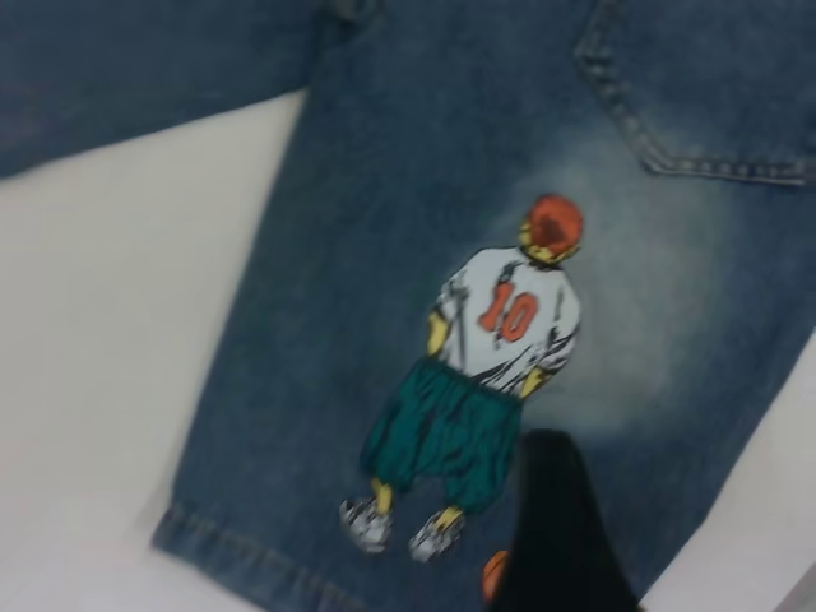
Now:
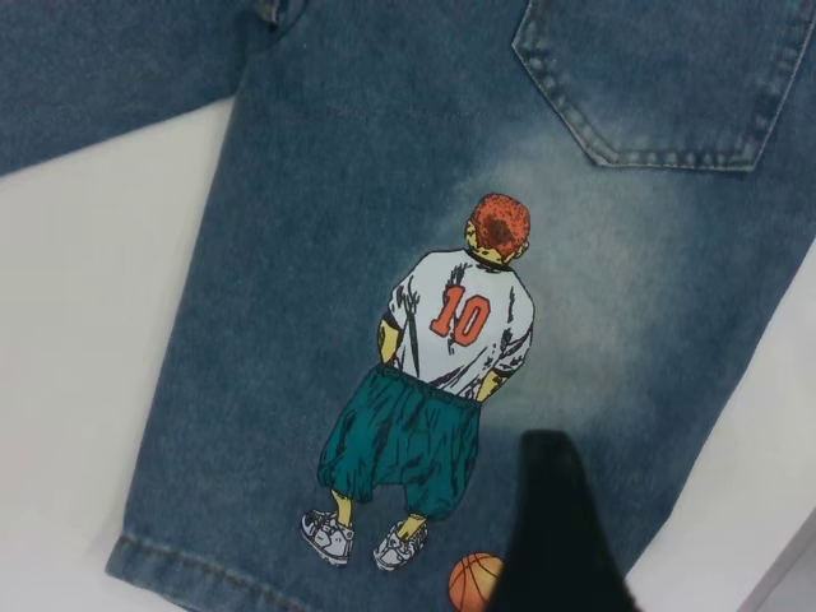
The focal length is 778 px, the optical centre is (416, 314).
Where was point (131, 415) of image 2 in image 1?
[184, 392]
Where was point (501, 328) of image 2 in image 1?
[548, 326]
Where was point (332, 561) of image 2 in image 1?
[368, 548]
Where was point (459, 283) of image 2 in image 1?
[510, 280]
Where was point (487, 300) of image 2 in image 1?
[536, 297]
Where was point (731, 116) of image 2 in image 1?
[784, 132]
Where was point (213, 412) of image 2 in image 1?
[263, 393]
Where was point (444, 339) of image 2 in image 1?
[491, 334]
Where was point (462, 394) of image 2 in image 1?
[505, 389]
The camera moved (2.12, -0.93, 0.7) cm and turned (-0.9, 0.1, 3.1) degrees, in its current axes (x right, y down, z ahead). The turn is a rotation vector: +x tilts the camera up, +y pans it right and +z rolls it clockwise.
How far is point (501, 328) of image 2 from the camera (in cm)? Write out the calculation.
In image 1: (548, 326)
Lens distortion: small
Corrected for the turn = (548, 326) rotated by (0.9, -0.1, -3.1) degrees = (547, 307)
Shift in x = 547 − 501 = 46 px
Pixels from centre = 547 − 416 = 131 px
Depth = (focal length × move right − pixels from centre × move ahead) ÷ shift = (778 × 2.12 − 131 × 0.7) ÷ 46 = (1649.36 − 91.7) ÷ 46 = 1557.66 ÷ 46 = 33.9 cm
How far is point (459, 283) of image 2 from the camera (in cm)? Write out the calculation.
In image 1: (510, 280)
Lens distortion: small
Corrected for the turn = (510, 280) rotated by (0.9, -0.1, -3.1) degrees = (506, 263)
Shift in x = 506 − 459 = 47 px
Pixels from centre = 506 − 416 = 90 px
Depth = (focal length × move right − pixels from centre × move ahead) ÷ shift = (778 × 2.12 − 90 × 0.7) ÷ 47 = (1649.36 − 63) ÷ 47 = 1586.36 ÷ 47 = 33.8 cm
